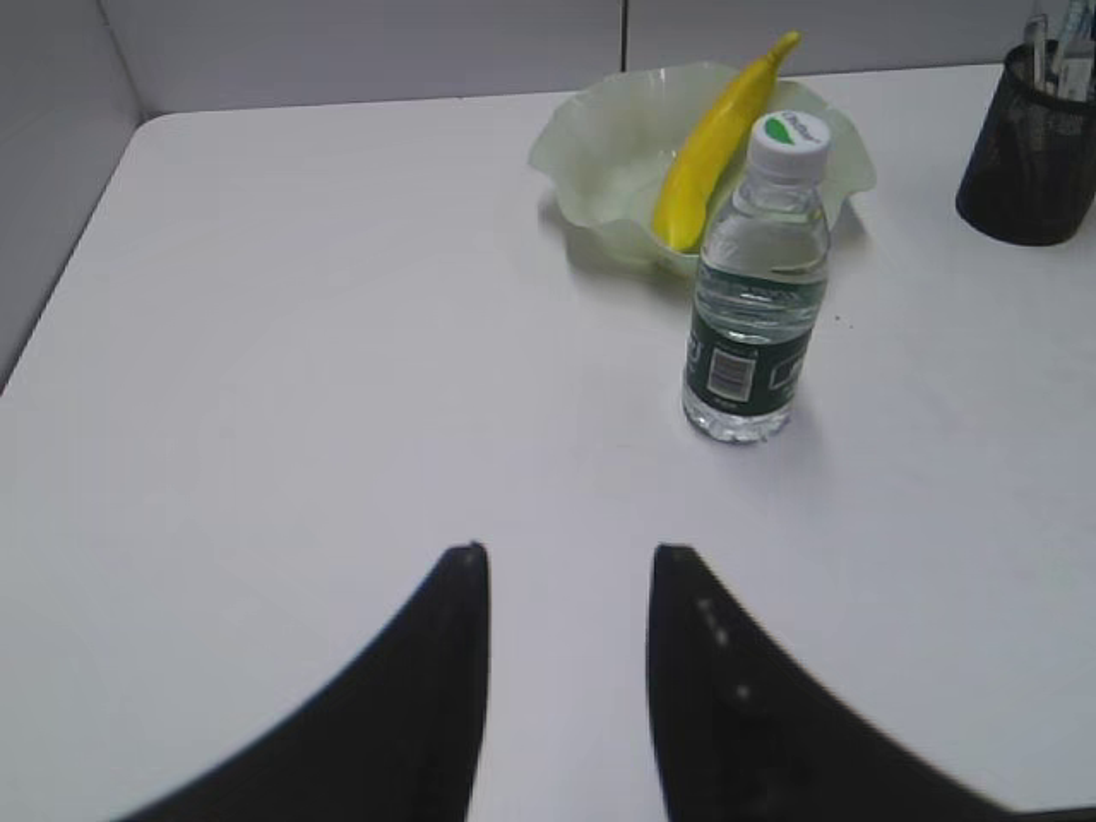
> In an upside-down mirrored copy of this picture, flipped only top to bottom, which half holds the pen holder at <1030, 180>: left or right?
right
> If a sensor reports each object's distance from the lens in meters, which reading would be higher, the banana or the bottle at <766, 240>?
the banana
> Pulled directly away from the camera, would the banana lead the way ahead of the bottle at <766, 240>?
yes
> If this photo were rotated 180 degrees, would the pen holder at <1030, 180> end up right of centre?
no
